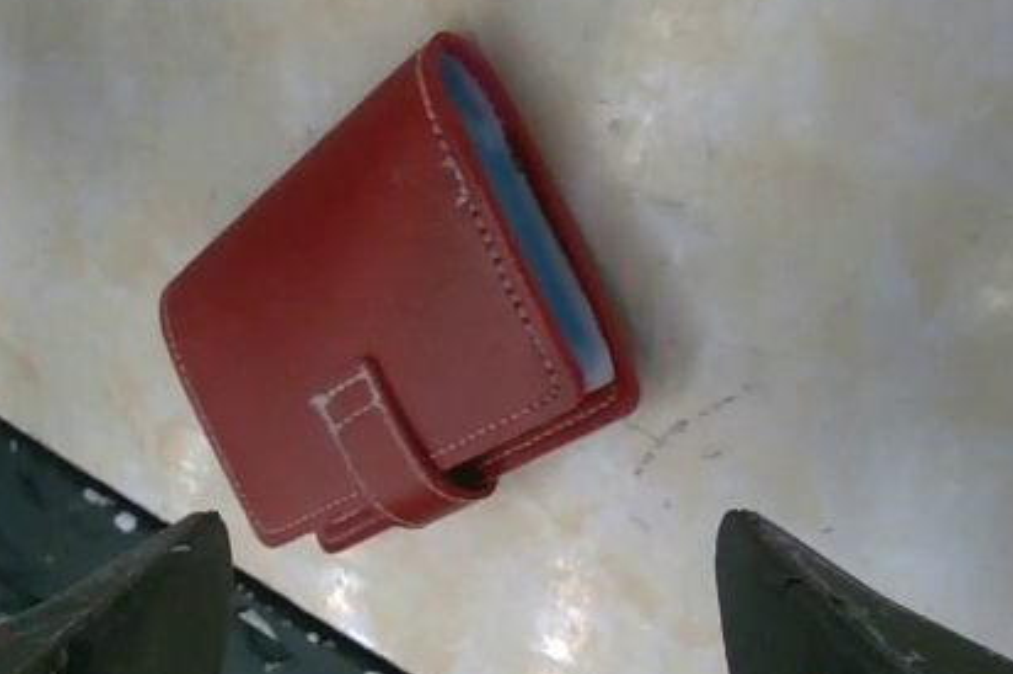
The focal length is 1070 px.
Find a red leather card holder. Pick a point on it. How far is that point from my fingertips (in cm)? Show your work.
Where the fingertips would meet: at (474, 530), depth ≈ 14.9 cm
Red leather card holder: at (389, 375), depth ≈ 21.1 cm
Ahead = object depth - fingertip depth = 21.1 - 14.9 = 6.2 cm
Right of the fingertips ≈ -1.8 cm
Down from the fingertips ≈ -2.2 cm
Total distance = sqrt(ahead^2 + right^2 + down^2) = sqrt(6.2^2 + (-1.8)^2 + (-2.2)^2) = 6.8 cm
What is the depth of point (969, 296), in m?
0.163
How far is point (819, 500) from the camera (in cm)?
18.8
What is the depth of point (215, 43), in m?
0.248
